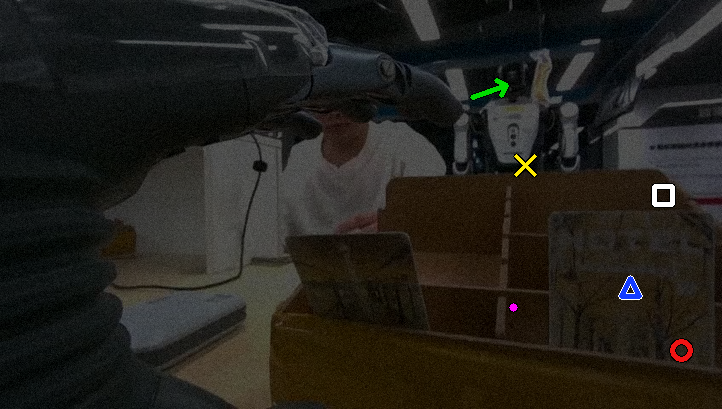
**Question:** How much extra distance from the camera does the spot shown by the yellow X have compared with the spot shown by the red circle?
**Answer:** 67.4 inches

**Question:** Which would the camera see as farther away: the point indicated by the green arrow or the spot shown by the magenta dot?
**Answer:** the point indicated by the green arrow

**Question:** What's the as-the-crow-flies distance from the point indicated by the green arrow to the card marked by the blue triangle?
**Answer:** 81.6 inches

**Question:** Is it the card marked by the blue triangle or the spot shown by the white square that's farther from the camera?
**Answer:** the spot shown by the white square

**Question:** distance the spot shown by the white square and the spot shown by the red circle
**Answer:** 5.5 inches

